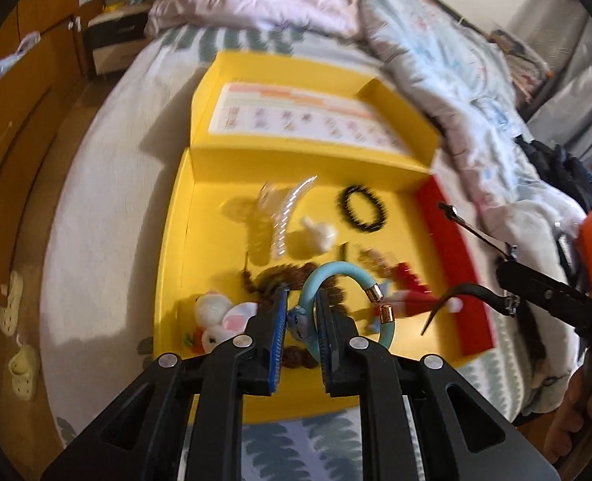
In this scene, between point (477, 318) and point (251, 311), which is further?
point (477, 318)

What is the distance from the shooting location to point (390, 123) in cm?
37.3

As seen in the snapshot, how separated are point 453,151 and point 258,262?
45.9cm

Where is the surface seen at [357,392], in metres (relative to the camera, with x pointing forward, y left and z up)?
(0.064, -0.019, -0.048)

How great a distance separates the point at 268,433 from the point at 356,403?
3.56 inches

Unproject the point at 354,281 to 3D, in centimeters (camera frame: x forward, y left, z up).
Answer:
(24.7, -6.1, -4.3)

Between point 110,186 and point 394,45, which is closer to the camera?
point 110,186

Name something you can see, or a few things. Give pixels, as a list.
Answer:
- blue bracelet [336,278]

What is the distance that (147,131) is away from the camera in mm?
268

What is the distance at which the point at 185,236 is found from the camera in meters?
0.24

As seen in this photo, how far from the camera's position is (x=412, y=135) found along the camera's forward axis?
1.085ft

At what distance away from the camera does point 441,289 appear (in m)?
0.27

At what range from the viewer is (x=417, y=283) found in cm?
24.5

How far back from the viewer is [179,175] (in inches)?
8.16

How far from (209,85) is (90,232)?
248mm

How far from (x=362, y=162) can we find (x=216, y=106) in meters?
0.21

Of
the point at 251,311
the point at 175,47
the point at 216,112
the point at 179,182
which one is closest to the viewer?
the point at 251,311

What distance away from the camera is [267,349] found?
0.07 meters
